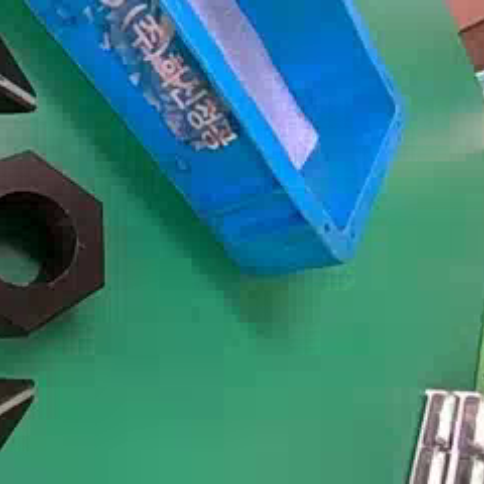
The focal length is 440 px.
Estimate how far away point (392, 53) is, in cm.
72.6
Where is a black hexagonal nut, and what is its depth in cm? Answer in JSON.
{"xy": [17, 184], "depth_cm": 22.5}
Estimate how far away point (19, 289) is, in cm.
21.6
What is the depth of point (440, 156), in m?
0.805
